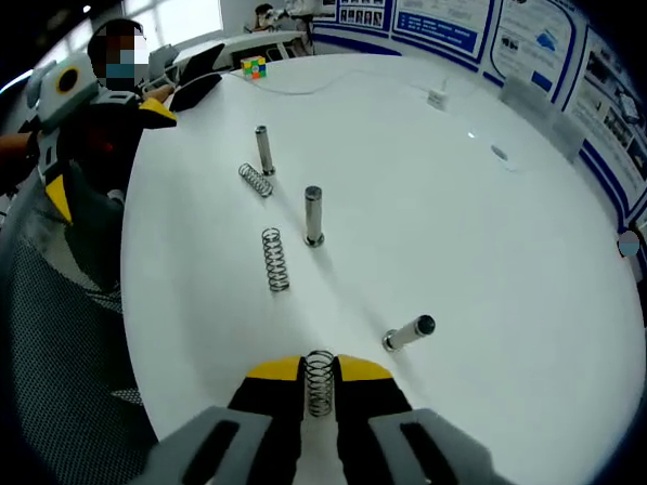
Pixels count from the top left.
How far away does the point at (379, 298) sit from the point where this was shot in inches? Tell me briefly.
It's roughly 6.6in from the lens.
How far off is the point at (169, 238) from whoever took this picture in inches? Tell me briefly.
Approximately 7.6in.
distance camera the point at (480, 300)
Use inches. Tell me briefly.
Maybe 6.5in.
How far do you reckon the point at (160, 324) is from the point at (318, 136) in inches? Tell me briefly.
Around 11.0in.
Do you think the point at (350, 217) or the point at (318, 136) is closer to the camera? Tell me briefly.
The point at (350, 217) is closer to the camera.
